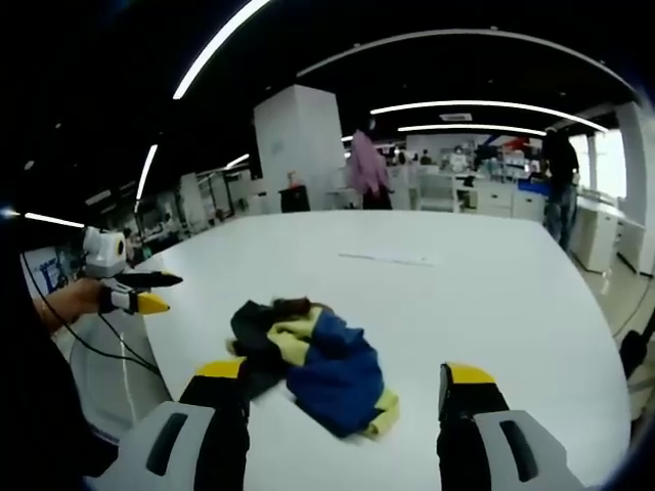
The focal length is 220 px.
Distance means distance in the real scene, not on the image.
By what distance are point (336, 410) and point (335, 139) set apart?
3.715 meters

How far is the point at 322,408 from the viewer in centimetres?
20.6

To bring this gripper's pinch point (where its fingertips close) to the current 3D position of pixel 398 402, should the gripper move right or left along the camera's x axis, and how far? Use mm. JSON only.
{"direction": "right", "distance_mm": 57}

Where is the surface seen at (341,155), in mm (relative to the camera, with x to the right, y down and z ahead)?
(33, -1816, 3347)

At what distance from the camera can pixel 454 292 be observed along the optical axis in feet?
1.268

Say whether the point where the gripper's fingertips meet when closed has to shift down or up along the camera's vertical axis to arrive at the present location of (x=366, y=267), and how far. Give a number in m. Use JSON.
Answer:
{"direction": "up", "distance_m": 0.045}

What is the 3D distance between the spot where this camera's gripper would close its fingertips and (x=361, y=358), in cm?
14.0

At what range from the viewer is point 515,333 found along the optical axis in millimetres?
247

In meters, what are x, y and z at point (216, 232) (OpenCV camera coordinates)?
(-0.960, -0.242, 1.494)

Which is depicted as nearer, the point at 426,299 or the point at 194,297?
the point at 426,299

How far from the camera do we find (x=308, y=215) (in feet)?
4.481

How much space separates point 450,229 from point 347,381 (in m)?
0.697

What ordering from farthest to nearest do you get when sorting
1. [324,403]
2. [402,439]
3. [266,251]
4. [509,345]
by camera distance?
[266,251] > [509,345] > [324,403] > [402,439]

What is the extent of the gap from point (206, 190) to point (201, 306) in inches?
216.48

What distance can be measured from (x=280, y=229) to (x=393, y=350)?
0.951 m

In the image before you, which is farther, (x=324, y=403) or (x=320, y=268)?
(x=320, y=268)

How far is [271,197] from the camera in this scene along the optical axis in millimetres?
3307

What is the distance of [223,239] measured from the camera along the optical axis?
116.2 centimetres

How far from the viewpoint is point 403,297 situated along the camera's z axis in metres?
0.407

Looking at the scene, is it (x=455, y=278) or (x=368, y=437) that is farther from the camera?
(x=455, y=278)

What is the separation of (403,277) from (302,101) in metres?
3.205

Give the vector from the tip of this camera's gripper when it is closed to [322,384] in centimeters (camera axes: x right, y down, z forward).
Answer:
(-3.1, 8.8, 10.2)

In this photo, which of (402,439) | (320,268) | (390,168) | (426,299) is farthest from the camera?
(390,168)

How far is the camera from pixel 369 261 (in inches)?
22.90

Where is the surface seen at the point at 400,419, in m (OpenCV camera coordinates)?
(0.067, 0.171, 0.186)

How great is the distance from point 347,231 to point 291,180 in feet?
7.746

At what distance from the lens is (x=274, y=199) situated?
3.292 meters
